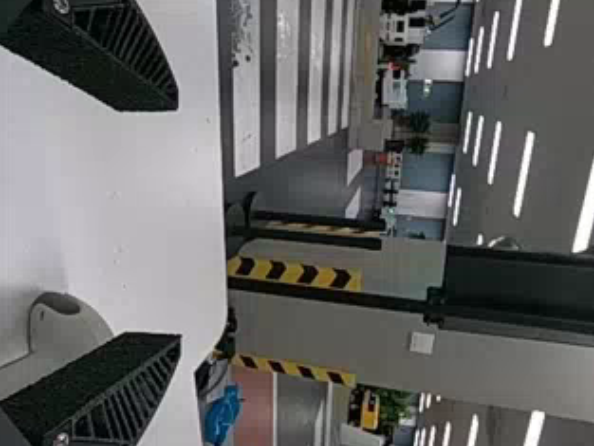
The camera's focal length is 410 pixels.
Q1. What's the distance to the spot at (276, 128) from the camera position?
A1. 3061 mm.

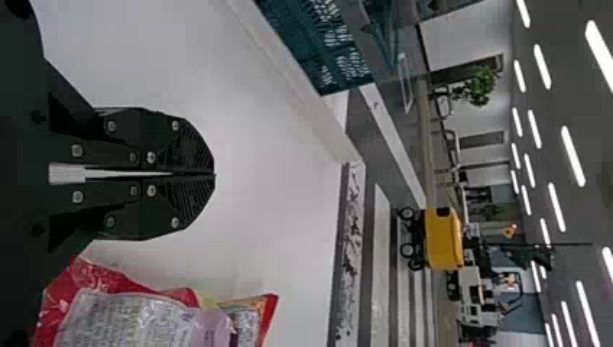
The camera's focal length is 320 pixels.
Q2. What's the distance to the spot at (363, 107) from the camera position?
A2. 3483 mm.

